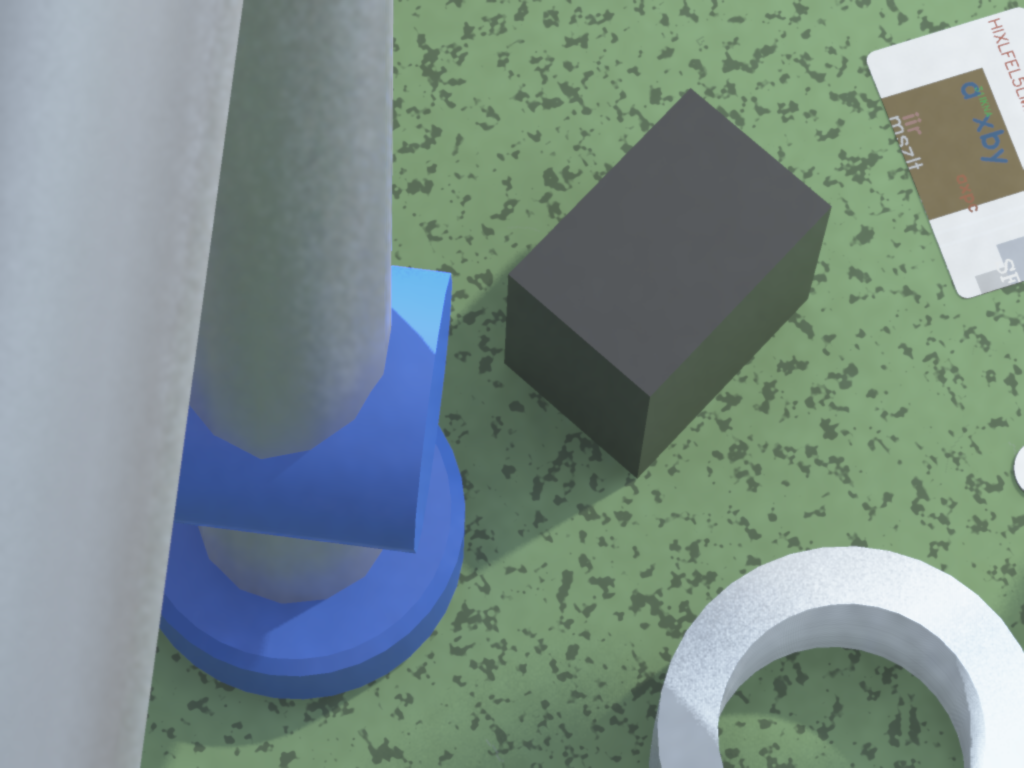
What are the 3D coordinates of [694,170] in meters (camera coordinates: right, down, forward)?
(0.053, -0.061, 1.143)

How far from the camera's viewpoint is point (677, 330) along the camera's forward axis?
3.699 feet

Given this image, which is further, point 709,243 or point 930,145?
point 930,145

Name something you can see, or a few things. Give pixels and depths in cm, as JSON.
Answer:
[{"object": "block", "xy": [663, 282], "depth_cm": 113.2}]

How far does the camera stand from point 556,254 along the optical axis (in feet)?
3.721

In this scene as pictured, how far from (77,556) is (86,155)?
0.054 metres

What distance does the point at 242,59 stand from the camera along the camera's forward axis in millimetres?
833

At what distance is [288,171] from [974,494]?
0.376 m

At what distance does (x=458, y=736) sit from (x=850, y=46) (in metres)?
0.253

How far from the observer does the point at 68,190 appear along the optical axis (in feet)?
1.746

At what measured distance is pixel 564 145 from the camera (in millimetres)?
1229

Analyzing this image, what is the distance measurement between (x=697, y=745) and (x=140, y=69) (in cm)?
61.0

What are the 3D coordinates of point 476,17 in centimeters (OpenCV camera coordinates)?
(-1.1, -11.5, 124.2)

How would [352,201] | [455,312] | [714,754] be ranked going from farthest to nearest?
1. [455,312]
2. [714,754]
3. [352,201]

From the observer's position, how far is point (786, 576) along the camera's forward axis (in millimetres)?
1136

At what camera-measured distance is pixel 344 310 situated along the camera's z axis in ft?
3.141

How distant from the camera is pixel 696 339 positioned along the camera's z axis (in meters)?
1.127

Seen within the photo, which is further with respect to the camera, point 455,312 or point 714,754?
point 455,312
